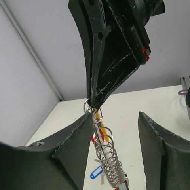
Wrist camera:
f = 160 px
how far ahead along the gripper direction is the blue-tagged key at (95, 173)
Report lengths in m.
0.041
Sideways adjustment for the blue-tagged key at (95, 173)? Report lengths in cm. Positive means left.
6.3
